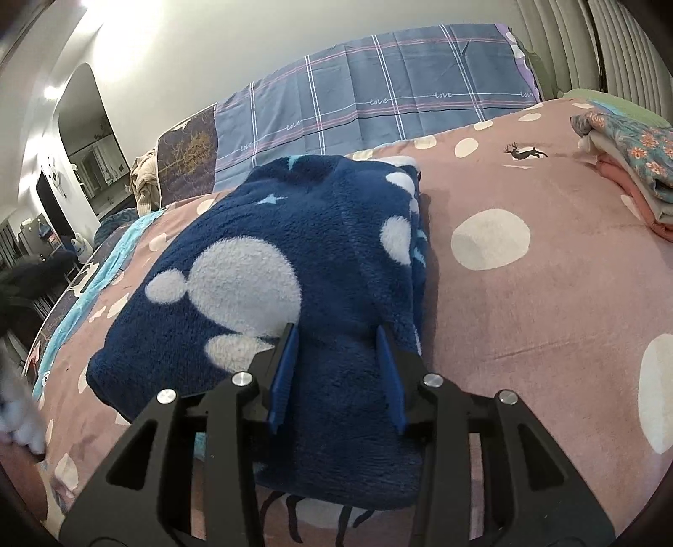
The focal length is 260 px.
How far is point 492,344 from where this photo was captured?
0.116m

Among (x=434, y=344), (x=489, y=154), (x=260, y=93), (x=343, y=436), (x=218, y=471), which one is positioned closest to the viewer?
(x=218, y=471)

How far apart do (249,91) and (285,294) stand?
1.270 m

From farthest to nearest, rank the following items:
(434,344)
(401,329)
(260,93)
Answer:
(260,93), (434,344), (401,329)

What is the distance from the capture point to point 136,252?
0.652 m

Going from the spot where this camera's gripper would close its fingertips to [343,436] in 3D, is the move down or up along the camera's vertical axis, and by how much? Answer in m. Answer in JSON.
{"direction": "down", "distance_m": 0.025}

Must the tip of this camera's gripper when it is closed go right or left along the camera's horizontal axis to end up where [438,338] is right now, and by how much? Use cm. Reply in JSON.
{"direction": "right", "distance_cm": 5.8}

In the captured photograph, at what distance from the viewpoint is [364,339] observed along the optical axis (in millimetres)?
102

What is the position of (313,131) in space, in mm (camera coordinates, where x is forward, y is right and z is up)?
(904, -89, 525)

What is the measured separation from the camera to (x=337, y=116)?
2.829 ft

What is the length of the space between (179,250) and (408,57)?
1.078 metres

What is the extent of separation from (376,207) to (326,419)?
0.108m

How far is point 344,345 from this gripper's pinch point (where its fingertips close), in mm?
29

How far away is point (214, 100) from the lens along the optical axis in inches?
41.75

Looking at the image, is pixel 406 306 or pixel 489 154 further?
pixel 489 154

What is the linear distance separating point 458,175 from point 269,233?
0.251 meters

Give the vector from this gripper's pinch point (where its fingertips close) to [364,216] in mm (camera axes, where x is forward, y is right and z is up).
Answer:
(4, 14, 62)

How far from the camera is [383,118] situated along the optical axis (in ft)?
2.660

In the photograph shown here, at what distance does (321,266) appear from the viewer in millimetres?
117

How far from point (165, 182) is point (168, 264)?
1.431 meters

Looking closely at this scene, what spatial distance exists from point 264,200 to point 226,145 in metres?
1.136

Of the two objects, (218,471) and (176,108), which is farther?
(176,108)

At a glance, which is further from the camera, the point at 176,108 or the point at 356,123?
the point at 176,108

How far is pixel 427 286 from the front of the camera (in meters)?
0.169

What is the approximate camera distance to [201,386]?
8.5 centimetres

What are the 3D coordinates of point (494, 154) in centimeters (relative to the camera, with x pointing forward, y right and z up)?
(42.3, 32.8, 23.1)

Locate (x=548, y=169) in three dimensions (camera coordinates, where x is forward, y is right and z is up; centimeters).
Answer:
(22.1, 26.3, 12.0)
